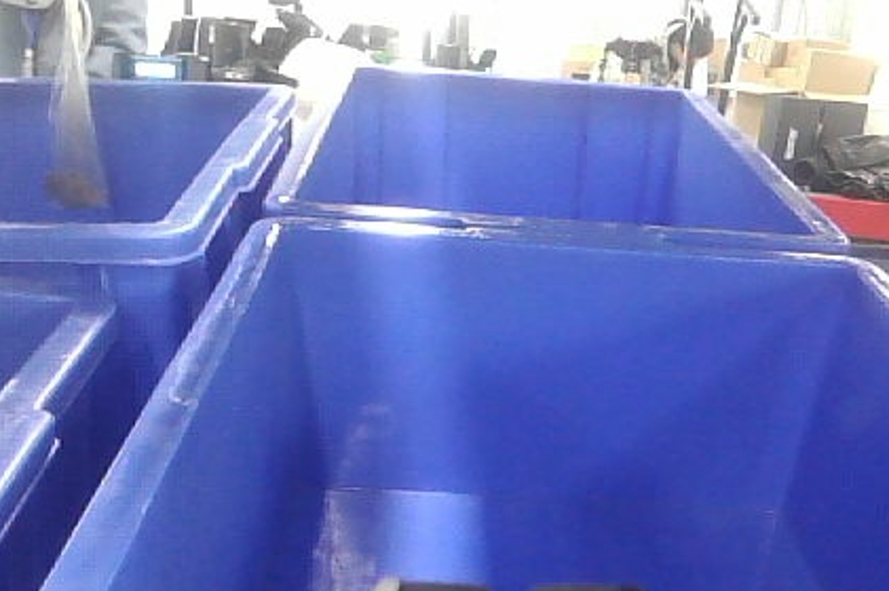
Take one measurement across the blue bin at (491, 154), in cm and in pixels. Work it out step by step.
Actual size ≈ 34.5 cm
Edges: (297, 140), (783, 177)
Size in the image = sqrt((783 - 297)^2 + (177 - 140)^2) = 487 px
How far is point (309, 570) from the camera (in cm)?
56.5
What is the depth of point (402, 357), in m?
0.61
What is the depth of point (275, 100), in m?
0.72
